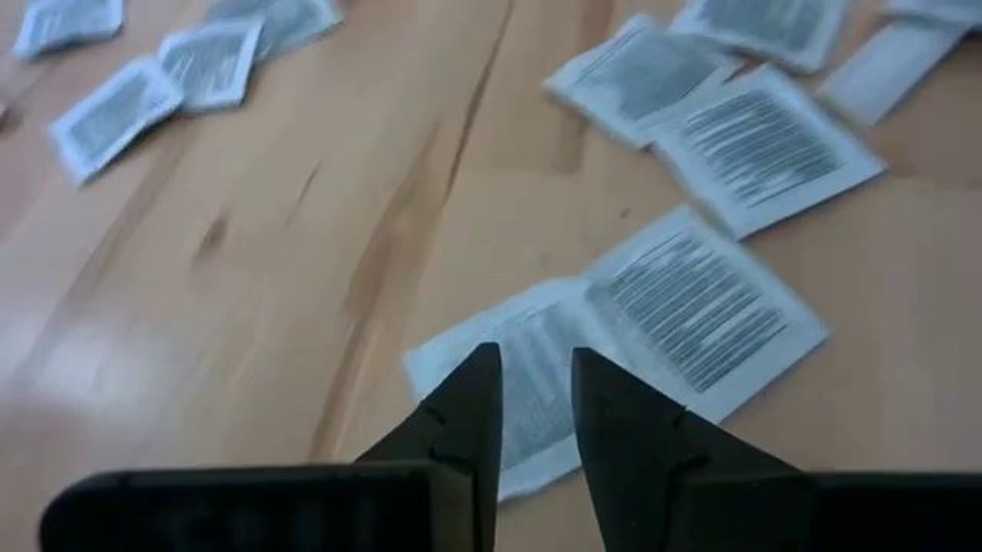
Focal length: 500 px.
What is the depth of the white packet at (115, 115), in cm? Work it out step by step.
Physical size ≈ 5.6 cm
Endpoints: (61, 158), (166, 76)
Apparent size = √((166 − 61)² + (158 − 76)²) = 133 px
Distance from the camera = focal length × physical size ÷ apparent size = 500 × 5.6 ÷ 133 = 21.1 cm
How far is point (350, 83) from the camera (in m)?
0.209
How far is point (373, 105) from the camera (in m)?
0.201
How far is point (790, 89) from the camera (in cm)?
17.3
